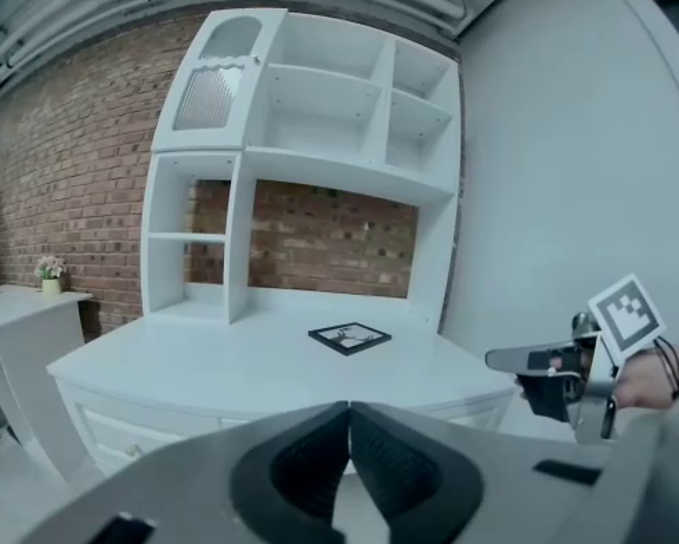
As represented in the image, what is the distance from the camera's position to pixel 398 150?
2.835ft

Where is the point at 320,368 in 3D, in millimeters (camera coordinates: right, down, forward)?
(-40, 193, 389)

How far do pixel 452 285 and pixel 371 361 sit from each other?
0.844 m

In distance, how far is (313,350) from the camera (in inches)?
18.52

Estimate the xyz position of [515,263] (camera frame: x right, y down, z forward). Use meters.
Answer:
(0.708, -0.054, 0.694)

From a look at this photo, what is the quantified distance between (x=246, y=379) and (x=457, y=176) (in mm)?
869

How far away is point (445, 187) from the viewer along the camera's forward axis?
2.174ft

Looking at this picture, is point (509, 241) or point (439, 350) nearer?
point (439, 350)

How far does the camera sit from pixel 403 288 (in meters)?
1.013

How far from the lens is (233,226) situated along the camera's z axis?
56.3 centimetres

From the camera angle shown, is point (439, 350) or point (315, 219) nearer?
point (439, 350)

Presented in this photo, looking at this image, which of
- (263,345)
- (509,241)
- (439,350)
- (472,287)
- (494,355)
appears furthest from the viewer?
(472,287)

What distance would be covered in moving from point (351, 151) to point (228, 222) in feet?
1.912

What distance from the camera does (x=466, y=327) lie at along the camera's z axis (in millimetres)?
911

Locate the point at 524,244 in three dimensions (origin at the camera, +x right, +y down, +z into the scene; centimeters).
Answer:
(72.4, -13.2, 65.8)

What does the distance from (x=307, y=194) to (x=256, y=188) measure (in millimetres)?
217

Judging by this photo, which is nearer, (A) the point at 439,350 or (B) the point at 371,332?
(A) the point at 439,350

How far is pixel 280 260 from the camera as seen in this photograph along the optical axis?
886mm

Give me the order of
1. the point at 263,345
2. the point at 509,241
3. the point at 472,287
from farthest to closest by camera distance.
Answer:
the point at 472,287 > the point at 509,241 > the point at 263,345

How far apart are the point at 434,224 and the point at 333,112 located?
61.8 centimetres

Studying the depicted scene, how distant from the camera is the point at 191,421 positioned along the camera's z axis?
0.228 metres

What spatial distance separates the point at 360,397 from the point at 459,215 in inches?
43.83

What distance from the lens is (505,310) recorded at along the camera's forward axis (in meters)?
0.709
